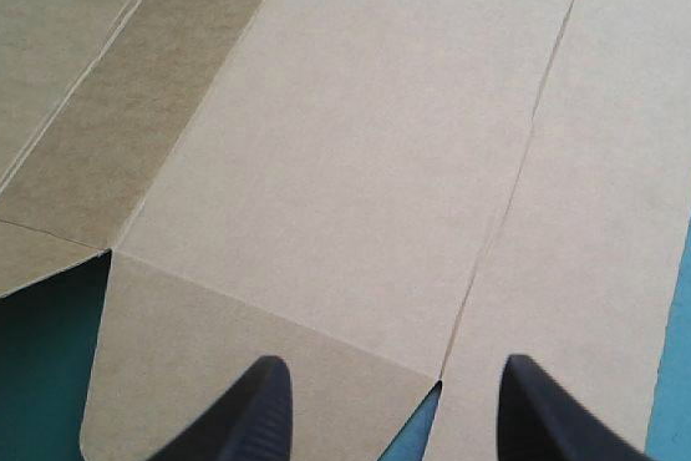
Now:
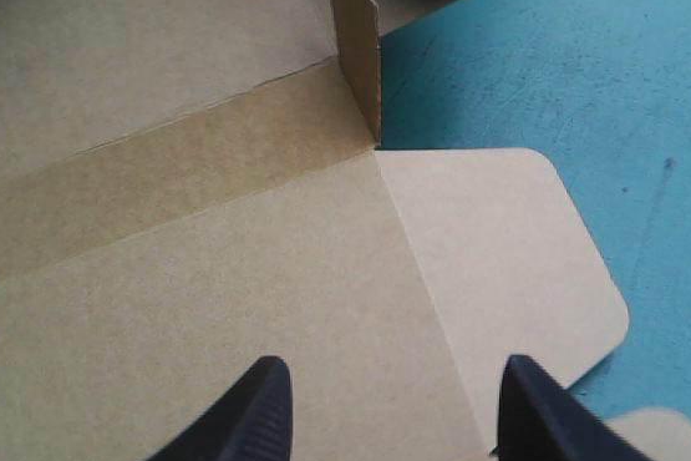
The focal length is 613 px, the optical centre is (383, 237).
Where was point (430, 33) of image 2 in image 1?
out of view
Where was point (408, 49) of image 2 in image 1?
out of view
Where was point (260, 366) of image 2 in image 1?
on the gripper
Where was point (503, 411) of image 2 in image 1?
on the gripper
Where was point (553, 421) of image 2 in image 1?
on the gripper
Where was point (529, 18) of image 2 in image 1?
out of view
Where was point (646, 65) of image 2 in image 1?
out of view
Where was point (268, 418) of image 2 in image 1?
on the gripper
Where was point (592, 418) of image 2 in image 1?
on the gripper
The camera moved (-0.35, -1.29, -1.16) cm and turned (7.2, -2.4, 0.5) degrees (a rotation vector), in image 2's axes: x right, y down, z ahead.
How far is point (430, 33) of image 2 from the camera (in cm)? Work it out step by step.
Same point in image 1: out of view, so can't triangulate
Estimated depth: about 48.4 cm
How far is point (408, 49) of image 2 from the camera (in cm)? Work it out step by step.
Same point in image 1: out of view, so can't triangulate
Estimated depth: about 47.6 cm
